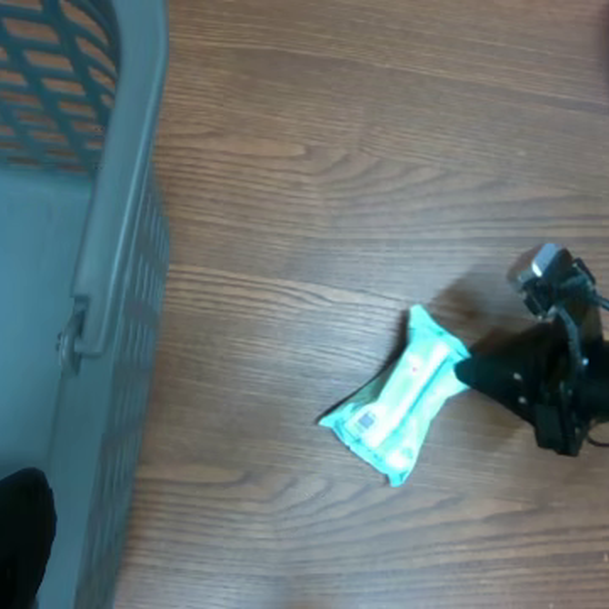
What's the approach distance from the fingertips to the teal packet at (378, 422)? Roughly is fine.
29 cm.
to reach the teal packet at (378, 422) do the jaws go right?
yes
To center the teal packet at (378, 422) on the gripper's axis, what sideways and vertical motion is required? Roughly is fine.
Right: 3 cm; down: 21 cm.
